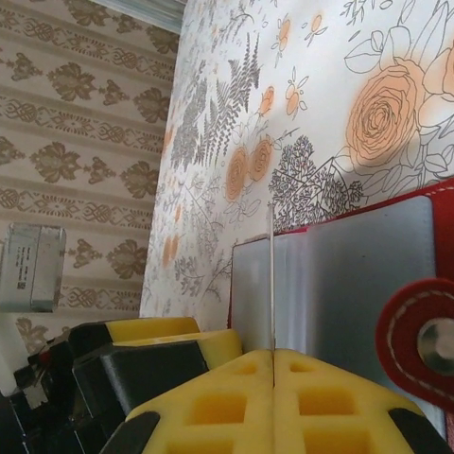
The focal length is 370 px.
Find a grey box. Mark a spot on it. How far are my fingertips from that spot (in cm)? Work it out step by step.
Where the fingertips would meet: at (273, 367), depth ≈ 9.3 cm
Grey box: at (29, 268), depth ≈ 16.6 cm
Ahead = object depth − fingertip depth = 16.6 − 9.3 = 7.3 cm
Right of the fingertips ≈ -11.0 cm
Down from the fingertips ≈ -1.7 cm
Total distance = √(ahead² + right² + down²) = √(7.3² + (-11.0)² + (-1.7)²) = 13.3 cm
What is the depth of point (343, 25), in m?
0.170
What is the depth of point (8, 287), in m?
0.160
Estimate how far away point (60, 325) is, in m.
0.578
